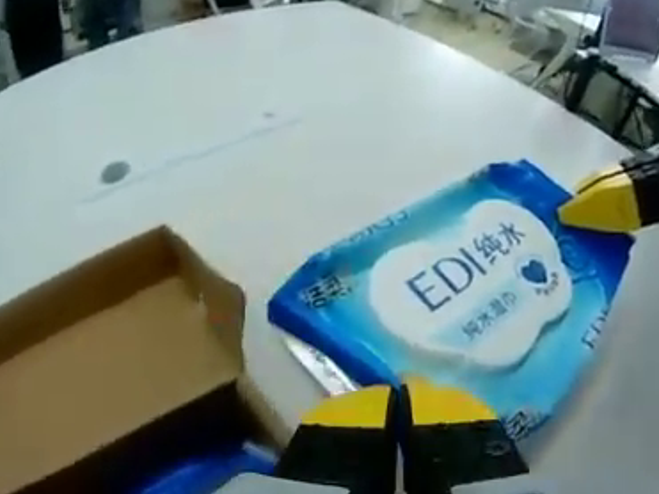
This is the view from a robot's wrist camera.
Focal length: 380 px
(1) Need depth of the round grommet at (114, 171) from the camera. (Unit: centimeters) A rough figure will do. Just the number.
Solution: 39
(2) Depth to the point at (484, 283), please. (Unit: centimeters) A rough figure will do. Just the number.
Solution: 16
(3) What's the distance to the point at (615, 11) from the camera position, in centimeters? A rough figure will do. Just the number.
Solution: 45
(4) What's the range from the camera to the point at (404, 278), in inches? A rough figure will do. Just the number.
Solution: 6
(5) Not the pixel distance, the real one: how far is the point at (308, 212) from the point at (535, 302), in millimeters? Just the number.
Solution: 239
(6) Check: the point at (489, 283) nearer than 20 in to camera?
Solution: yep
